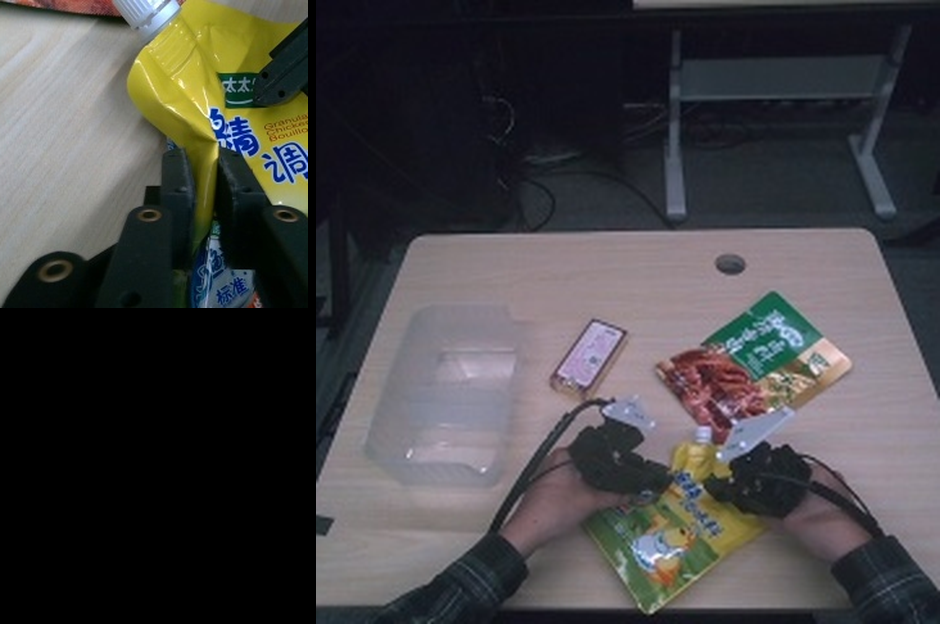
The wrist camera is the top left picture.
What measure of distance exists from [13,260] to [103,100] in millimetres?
68

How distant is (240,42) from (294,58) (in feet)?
0.133

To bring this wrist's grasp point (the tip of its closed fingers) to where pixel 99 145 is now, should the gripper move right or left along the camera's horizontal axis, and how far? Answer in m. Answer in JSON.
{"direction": "left", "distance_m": 0.041}

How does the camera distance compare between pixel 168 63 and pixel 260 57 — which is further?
pixel 260 57

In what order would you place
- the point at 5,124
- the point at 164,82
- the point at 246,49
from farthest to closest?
the point at 246,49, the point at 5,124, the point at 164,82

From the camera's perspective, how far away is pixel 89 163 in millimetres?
110

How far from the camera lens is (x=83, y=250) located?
9.8 centimetres

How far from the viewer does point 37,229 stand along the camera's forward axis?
98 millimetres

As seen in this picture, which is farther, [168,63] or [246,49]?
[246,49]

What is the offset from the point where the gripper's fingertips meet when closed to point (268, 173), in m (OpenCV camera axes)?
(0.022, 0.001, -0.014)

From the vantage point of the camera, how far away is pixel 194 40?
3.89 inches

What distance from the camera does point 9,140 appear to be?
0.350ft

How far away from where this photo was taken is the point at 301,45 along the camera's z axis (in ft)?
0.317

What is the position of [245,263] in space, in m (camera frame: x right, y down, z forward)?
(0.025, 0.030, 0.073)

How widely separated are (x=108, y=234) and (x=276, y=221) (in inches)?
2.41

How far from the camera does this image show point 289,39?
0.098 metres

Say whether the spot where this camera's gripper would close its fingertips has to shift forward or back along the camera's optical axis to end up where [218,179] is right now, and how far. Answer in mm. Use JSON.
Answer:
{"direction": "back", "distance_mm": 29}

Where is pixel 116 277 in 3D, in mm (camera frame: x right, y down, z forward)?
(-7, 22, 50)

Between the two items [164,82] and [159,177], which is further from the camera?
[159,177]

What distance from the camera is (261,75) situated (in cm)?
10.1

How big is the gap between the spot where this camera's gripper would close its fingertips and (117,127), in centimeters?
3.9

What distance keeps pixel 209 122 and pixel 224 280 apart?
48mm

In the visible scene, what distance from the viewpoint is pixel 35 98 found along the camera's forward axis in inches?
4.52

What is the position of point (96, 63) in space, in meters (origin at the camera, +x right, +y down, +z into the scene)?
(-0.025, -0.041, 0.126)

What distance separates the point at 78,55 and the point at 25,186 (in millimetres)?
62

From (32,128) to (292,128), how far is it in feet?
0.333

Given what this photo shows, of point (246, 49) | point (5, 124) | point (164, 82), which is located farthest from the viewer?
point (246, 49)
